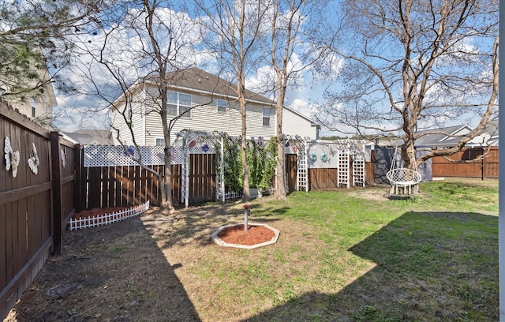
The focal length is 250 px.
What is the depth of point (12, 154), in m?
2.176
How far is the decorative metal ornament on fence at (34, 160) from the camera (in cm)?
282.5
